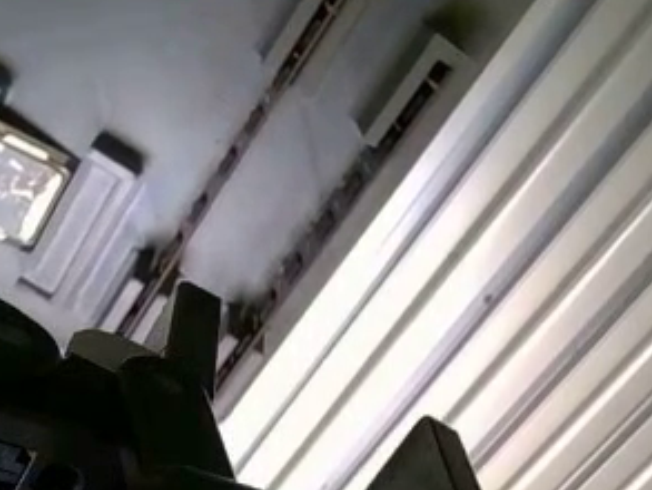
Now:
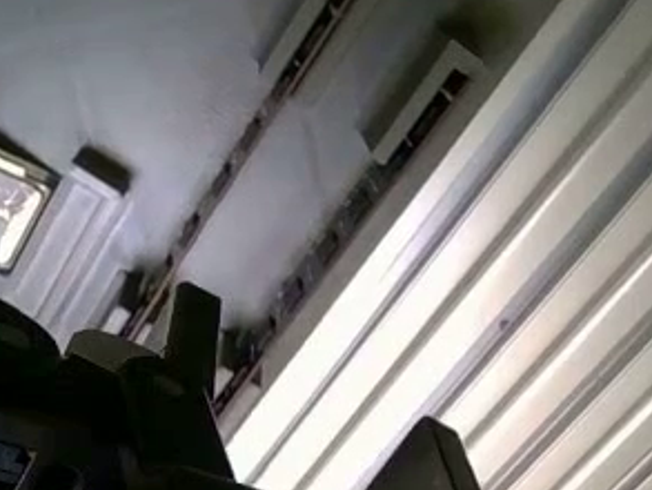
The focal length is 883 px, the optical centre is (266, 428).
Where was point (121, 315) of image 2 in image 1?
[134, 286]
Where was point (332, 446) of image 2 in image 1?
[329, 413]
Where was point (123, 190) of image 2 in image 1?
[137, 172]
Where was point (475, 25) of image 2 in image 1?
[457, 19]
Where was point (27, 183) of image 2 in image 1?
[50, 166]
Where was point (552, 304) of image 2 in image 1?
[533, 278]
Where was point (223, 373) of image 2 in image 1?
[228, 342]
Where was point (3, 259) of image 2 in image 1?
[26, 236]
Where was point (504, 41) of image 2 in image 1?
[484, 33]
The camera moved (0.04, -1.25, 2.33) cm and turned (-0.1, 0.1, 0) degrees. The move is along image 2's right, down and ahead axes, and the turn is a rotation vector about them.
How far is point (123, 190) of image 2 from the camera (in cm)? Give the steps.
In image 1: (137, 172)
Lens distortion: small
With the camera's turn undone = (137, 172) rotated by (0.1, -0.1, 0) degrees = (135, 170)
Shift in y = 170 - 190 = -20 px
Pixels from centre = 170 - 428 = -258 px
Depth = (focal length × move down - pixels from centre × move ahead) / shift = (883 × (-1.25) - (-258) × 2.33) / (-20) = (-1103.75 - (-601.14)) / (-20) = -502.61 / (-20) = 25.1 cm
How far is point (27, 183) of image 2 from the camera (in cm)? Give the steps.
In image 1: (50, 166)
Lens distortion: small
With the camera's turn undone = (50, 166) rotated by (0.1, -0.1, 0) degrees = (48, 164)
Shift in x = 48 - 27 = 21 px
Pixels from centre = 48 - 266 = -218 px
Depth = (focal length × move right - pixels from centre × move ahead) / shift = (883 × 0.04 - (-218) × 2.33) / 21 = (35.32 - (-507.94)) / 21 = 543.26 / 21 = 25.9 cm
